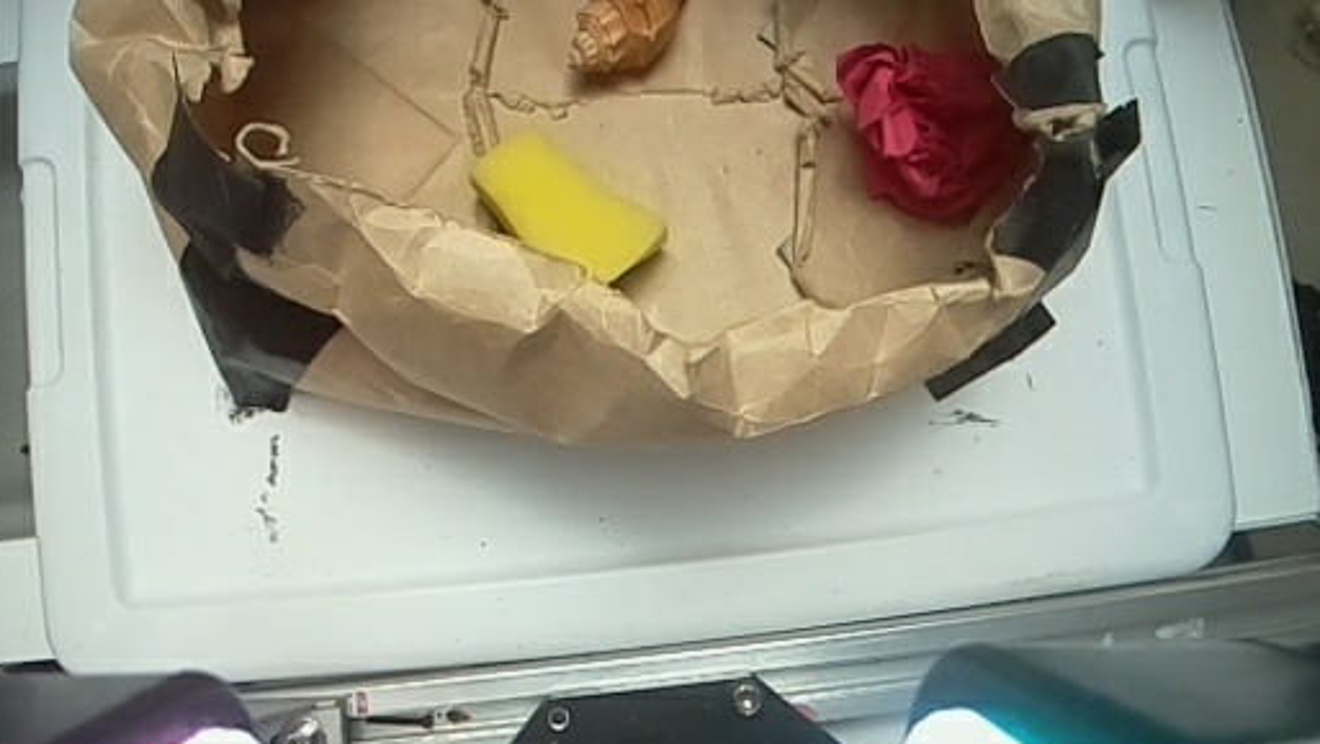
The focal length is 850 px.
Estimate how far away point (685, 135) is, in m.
0.300
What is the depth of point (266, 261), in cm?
18.7
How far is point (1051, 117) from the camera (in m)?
0.183
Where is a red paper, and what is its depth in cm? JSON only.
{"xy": [940, 135], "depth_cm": 26.5}
